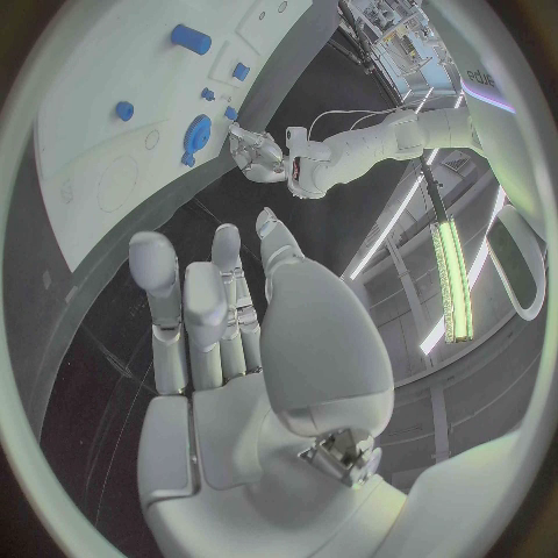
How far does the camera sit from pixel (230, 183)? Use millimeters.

930

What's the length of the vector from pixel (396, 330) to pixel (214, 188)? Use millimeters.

2901

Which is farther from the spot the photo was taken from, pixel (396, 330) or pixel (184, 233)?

pixel (396, 330)

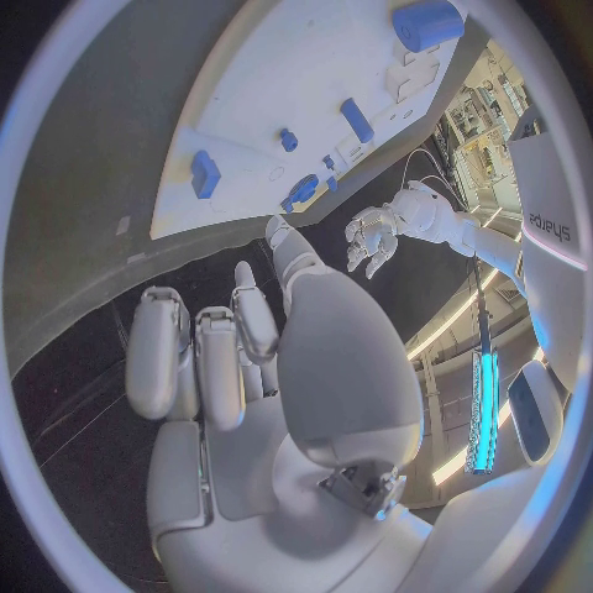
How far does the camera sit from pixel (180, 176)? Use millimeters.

105

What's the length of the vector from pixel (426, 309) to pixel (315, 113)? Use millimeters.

1539

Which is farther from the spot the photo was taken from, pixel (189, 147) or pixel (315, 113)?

pixel (315, 113)

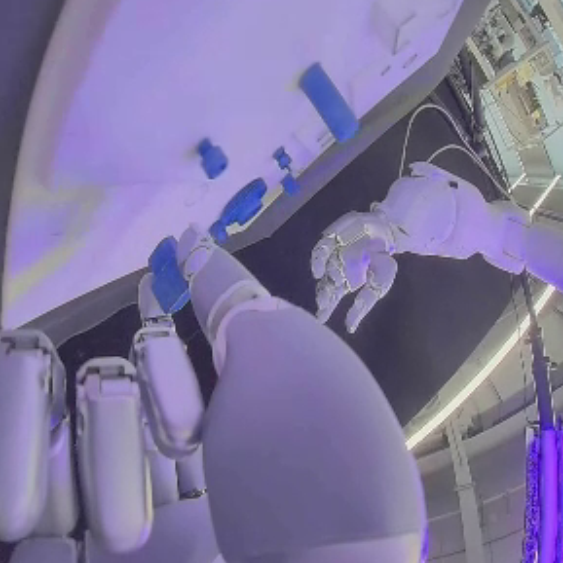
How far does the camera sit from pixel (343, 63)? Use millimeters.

165

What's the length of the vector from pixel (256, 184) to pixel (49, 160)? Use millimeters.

227

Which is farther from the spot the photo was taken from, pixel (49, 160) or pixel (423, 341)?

pixel (423, 341)

